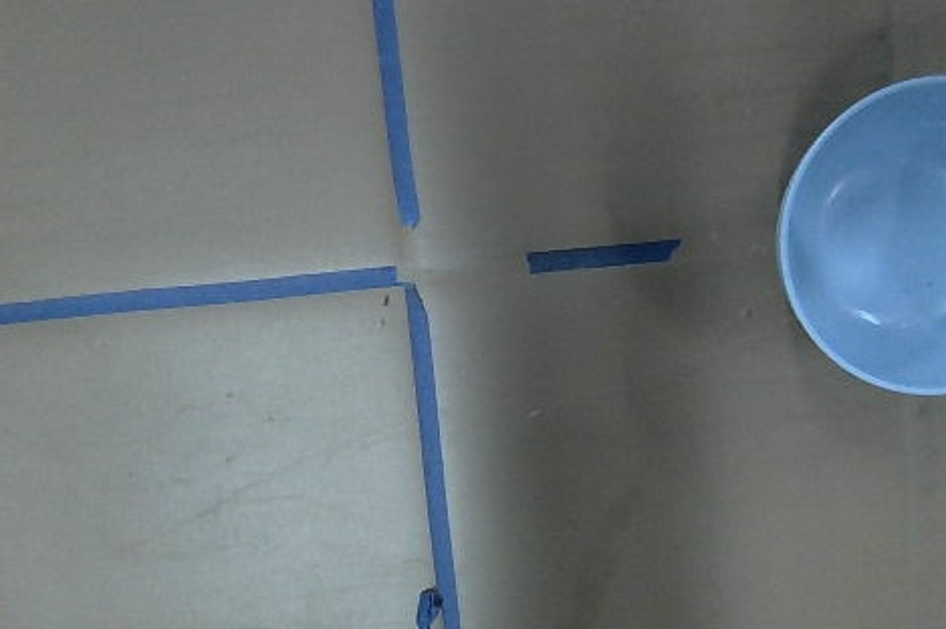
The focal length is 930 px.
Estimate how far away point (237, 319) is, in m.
0.45
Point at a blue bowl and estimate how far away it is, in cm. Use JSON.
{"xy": [936, 226], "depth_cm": 44.3}
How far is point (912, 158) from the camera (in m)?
0.43
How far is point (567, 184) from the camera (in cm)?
44.7
